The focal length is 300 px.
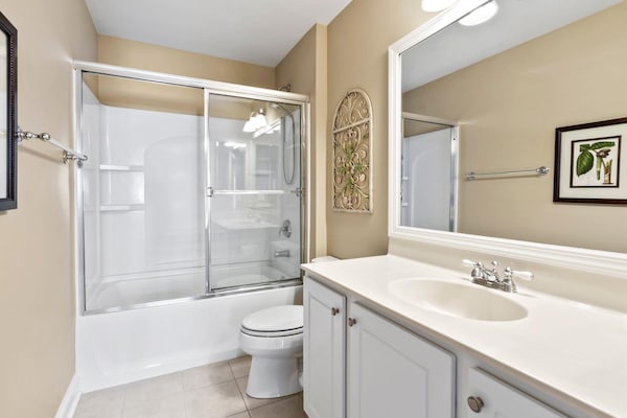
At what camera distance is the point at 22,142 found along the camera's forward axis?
1090mm

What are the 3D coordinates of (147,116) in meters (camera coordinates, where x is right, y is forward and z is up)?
(-1.55, 2.74, 0.87)

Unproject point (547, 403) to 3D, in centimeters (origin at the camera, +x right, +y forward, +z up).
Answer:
(44, 57, -37)

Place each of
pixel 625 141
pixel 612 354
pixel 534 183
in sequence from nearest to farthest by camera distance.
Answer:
pixel 612 354 < pixel 625 141 < pixel 534 183

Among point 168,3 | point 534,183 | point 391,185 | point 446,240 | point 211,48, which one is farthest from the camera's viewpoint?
point 211,48

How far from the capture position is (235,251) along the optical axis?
8.64ft

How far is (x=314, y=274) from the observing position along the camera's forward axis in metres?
1.38

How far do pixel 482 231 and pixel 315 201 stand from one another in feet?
4.48

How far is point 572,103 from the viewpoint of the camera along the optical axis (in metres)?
0.96

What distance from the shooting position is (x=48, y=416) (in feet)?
4.34

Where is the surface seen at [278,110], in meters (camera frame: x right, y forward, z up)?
(-0.31, 2.56, 0.86)

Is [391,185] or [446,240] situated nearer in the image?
[446,240]

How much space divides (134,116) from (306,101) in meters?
1.60

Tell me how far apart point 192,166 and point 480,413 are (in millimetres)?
2861

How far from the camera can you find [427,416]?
0.79m

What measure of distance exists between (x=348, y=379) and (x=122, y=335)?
158cm

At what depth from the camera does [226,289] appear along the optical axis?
7.56 feet

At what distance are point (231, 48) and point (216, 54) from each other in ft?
0.71

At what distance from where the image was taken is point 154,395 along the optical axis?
5.84ft

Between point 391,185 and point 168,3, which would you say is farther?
point 168,3

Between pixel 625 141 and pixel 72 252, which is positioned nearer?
pixel 625 141

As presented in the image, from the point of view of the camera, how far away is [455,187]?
53.7 inches

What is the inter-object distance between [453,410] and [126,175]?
2.93 meters
